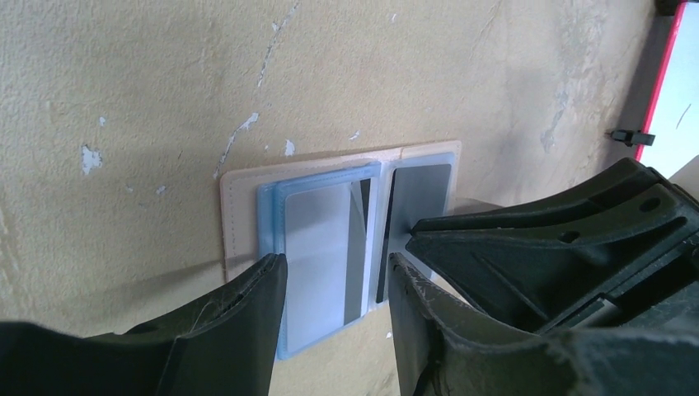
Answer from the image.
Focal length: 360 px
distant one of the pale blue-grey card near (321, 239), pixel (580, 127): pixel (580, 127)
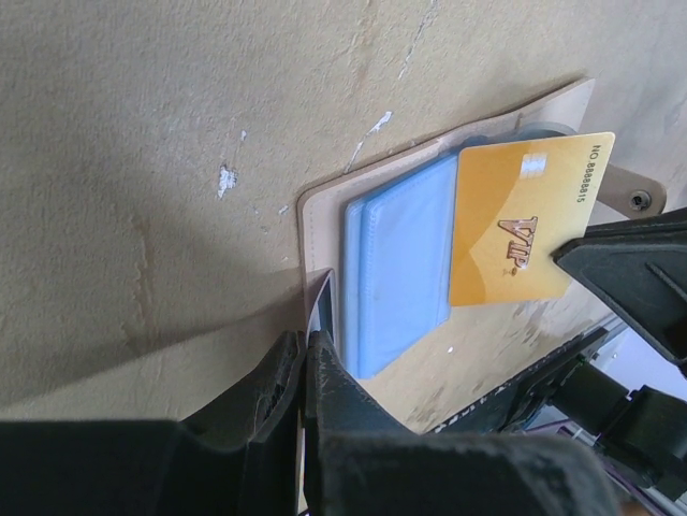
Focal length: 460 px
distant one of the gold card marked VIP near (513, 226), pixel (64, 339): gold card marked VIP near (513, 226)
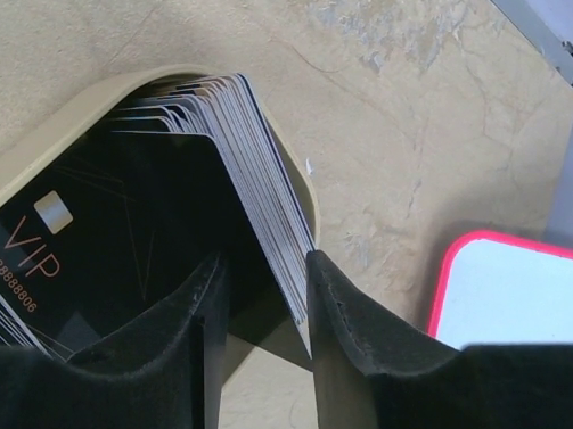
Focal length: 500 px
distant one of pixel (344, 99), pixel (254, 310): pixel (344, 99)
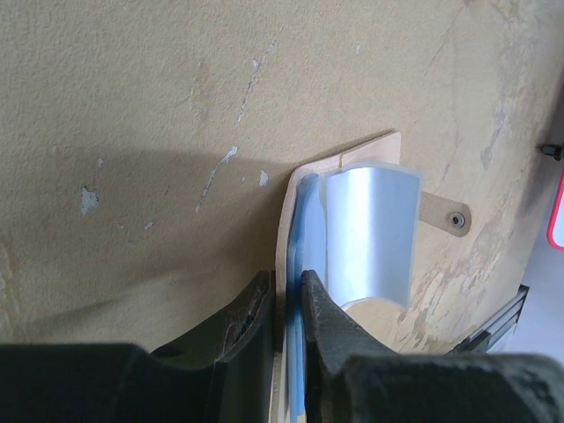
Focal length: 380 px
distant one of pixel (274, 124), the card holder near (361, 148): card holder near (361, 148)
